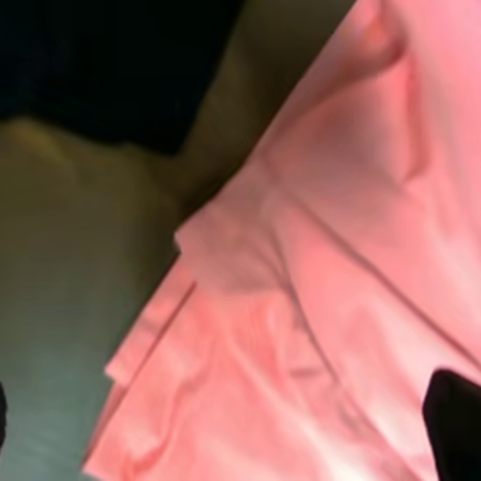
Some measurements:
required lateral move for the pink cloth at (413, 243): Right.
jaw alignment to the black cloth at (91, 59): 2.4 inches to the left / 2.1 inches up.
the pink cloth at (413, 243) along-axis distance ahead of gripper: 6.0 inches.
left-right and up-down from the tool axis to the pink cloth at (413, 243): 4.6 inches to the right / 1.6 inches down.
